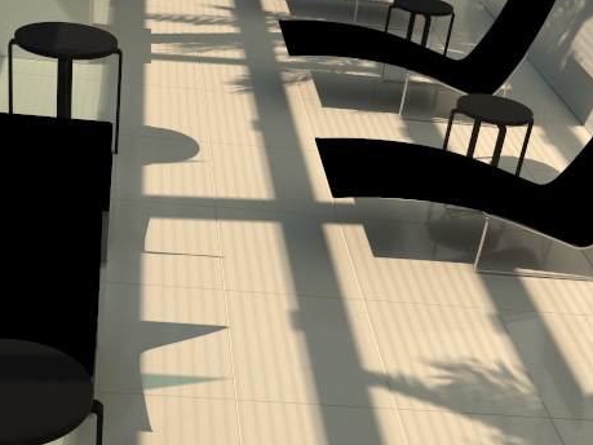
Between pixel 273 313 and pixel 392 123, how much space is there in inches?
137

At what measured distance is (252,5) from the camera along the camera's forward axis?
12115mm

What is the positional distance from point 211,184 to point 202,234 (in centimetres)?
80

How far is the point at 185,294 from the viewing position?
6472 mm

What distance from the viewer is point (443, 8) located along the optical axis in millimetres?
10892

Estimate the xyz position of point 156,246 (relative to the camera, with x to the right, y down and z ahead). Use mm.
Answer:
(-854, 147, 6969)

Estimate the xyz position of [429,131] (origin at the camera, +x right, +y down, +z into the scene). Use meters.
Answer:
(1.07, -0.71, 9.47)

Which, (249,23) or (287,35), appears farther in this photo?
(249,23)

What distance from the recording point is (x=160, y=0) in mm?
11845

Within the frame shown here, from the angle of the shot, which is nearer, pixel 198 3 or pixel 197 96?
pixel 197 96

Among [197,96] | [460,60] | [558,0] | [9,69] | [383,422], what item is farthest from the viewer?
[558,0]

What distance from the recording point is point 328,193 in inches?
317

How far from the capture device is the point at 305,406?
18.4 feet

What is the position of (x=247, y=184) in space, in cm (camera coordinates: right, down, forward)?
(-34, -25, 801)

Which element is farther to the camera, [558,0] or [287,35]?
[558,0]

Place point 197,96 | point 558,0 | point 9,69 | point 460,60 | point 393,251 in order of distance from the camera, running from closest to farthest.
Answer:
point 393,251 → point 9,69 → point 197,96 → point 460,60 → point 558,0

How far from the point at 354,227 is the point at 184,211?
113 cm

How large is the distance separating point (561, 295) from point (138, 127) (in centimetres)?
344

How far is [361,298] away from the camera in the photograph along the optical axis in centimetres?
672

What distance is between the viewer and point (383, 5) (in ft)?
42.0

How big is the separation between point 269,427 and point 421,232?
2.65 metres

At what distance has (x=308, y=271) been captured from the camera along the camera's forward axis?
6.95 metres

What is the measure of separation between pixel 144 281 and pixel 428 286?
174cm
